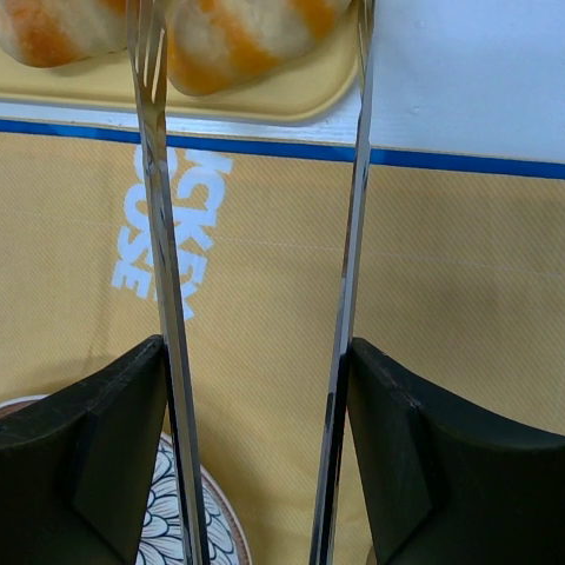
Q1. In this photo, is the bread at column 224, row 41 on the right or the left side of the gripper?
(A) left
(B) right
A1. (A)

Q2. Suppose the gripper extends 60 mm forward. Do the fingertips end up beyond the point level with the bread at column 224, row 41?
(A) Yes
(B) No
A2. (B)

